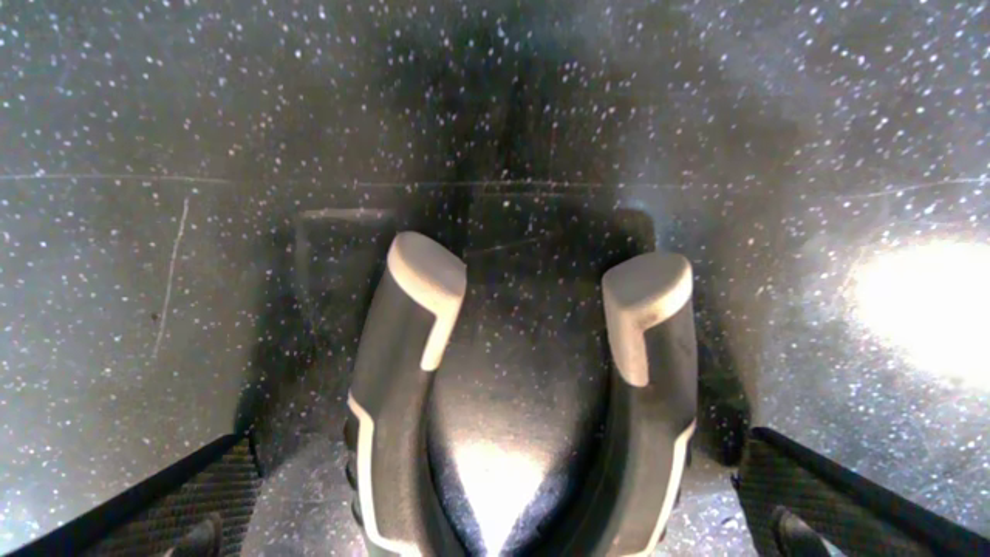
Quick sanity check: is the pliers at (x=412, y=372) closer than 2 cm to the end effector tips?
Nope

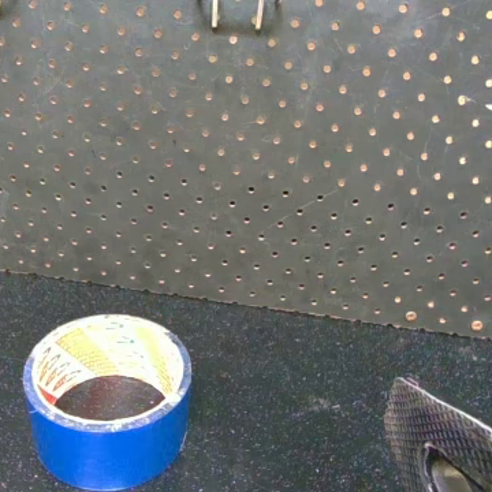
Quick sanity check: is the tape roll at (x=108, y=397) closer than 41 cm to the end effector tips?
Yep

